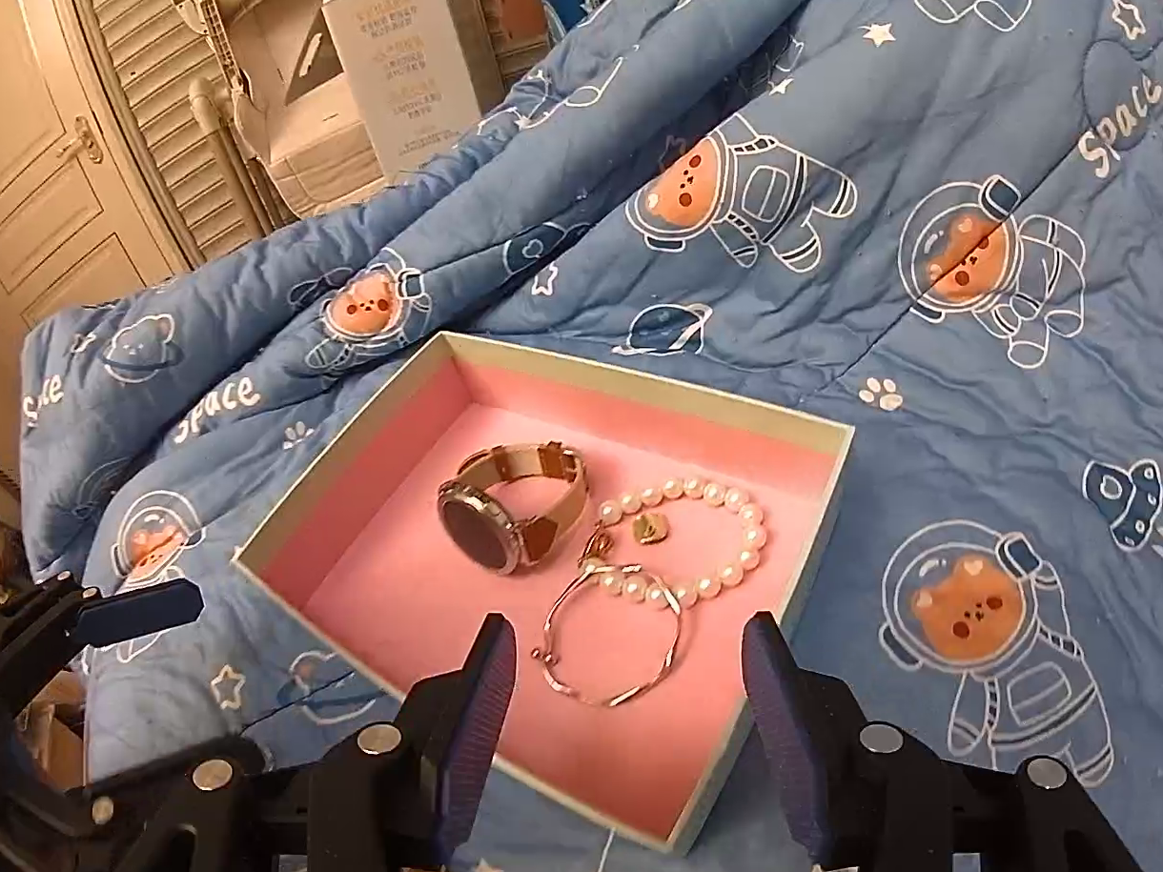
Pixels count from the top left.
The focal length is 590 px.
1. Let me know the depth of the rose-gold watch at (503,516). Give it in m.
0.214 m
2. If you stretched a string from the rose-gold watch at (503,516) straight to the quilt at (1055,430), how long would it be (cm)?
25.5 cm
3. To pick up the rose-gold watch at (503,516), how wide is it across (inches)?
2.5 in
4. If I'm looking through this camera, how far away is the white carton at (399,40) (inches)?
15.9 in
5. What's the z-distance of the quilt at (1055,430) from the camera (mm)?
226 mm
